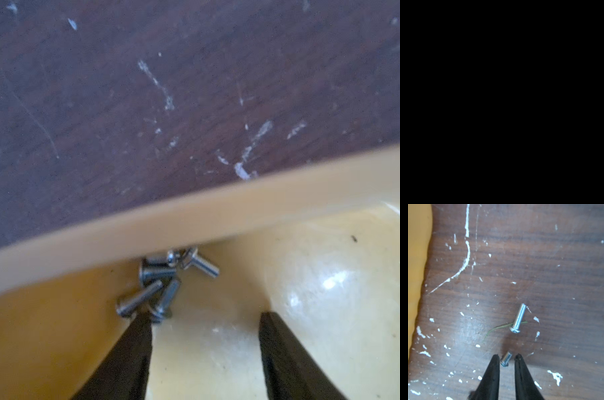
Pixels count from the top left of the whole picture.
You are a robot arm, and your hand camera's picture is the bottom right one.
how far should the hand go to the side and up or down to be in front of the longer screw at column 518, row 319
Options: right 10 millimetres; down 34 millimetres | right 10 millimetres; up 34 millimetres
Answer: right 10 millimetres; up 34 millimetres
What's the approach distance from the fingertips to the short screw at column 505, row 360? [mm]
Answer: 6 millimetres
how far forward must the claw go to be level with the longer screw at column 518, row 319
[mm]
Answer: 13 millimetres
